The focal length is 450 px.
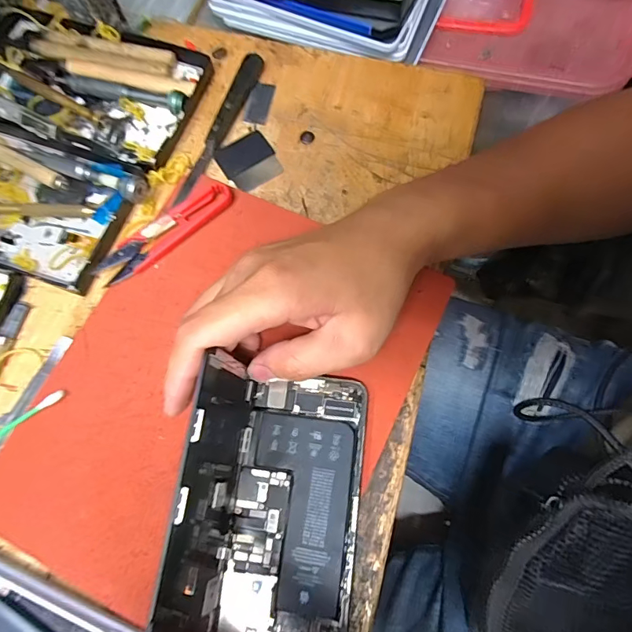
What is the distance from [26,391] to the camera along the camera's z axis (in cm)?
27.9

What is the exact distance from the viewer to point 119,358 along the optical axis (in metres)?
0.280

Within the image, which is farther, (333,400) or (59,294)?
(59,294)

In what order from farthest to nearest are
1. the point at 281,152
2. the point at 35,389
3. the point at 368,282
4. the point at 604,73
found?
the point at 604,73 > the point at 281,152 > the point at 35,389 > the point at 368,282

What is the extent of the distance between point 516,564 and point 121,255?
30.9cm

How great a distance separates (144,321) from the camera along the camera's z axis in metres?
0.287

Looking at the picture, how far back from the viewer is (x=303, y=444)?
0.836 ft

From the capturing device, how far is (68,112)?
1.100 feet

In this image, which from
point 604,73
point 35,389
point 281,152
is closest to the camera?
point 35,389

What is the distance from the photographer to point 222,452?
26.1cm

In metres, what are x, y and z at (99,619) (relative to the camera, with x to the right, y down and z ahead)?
(-0.112, 0.157, 0.232)

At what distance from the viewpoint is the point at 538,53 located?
0.383m

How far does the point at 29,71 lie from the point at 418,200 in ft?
1.022

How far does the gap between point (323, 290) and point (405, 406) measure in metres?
0.102

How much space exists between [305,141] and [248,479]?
0.235m

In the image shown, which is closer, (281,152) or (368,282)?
(368,282)

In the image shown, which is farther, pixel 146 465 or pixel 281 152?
pixel 281 152

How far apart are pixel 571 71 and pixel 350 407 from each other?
339mm

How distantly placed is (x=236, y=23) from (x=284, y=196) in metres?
0.197

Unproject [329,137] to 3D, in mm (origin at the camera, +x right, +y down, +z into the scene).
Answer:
(10, -131, 330)

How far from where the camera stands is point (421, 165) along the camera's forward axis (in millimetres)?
321

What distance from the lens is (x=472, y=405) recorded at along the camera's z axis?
432 millimetres

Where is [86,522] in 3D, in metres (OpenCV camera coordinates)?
(-0.129, 0.116, 0.251)
